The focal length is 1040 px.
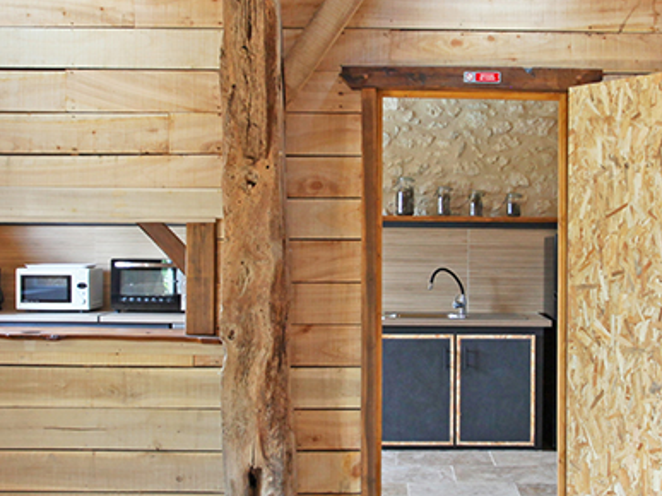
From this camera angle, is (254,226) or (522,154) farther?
(522,154)

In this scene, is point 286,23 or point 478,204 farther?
point 478,204

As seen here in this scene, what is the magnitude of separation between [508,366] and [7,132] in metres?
3.42

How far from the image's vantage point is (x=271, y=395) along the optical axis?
456 cm

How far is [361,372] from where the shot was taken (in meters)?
4.73

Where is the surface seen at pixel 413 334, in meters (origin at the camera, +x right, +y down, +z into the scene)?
(0.53, 0.55, 6.59)

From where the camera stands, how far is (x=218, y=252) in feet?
15.8

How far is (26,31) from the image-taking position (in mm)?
4833

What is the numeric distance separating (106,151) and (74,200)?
0.27 metres

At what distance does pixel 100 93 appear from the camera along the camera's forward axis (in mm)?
4802

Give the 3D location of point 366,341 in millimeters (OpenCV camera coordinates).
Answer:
(167, 429, 4743)

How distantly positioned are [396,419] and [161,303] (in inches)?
66.1

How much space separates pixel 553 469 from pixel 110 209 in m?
3.04

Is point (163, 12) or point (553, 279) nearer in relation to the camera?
point (163, 12)

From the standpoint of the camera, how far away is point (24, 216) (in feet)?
15.7

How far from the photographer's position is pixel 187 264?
485 cm

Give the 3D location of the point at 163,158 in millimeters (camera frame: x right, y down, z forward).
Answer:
(-749, -396, 4788)

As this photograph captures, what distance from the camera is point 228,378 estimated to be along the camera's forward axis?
15.0 ft

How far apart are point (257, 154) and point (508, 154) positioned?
3.45 meters

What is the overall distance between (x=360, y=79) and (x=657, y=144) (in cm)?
133

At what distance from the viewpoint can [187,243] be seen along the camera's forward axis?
4.84 m
